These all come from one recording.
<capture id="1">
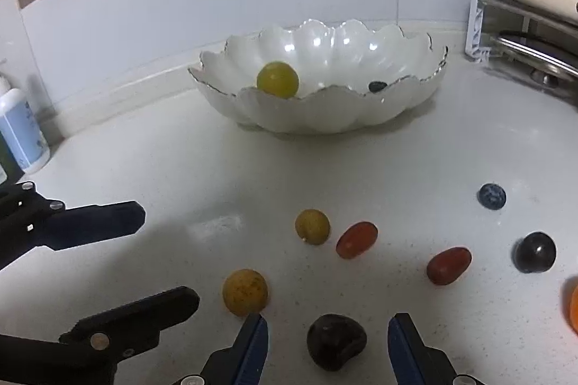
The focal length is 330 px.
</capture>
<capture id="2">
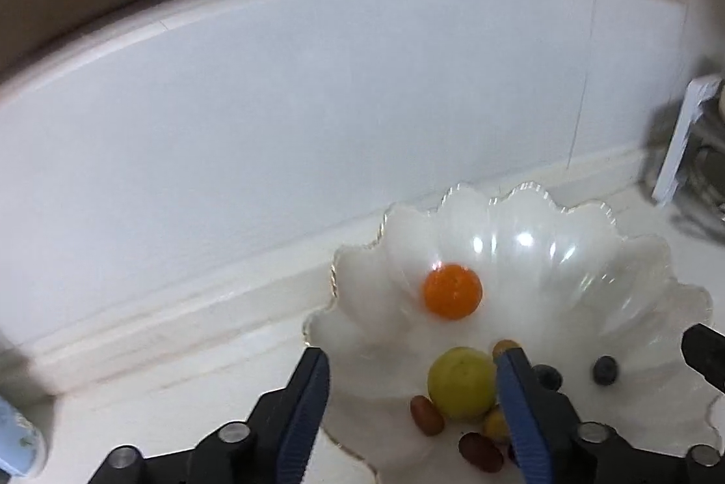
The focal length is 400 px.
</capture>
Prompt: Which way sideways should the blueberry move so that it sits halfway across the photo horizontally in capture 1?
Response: Left.

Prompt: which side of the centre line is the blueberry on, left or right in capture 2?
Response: Right.

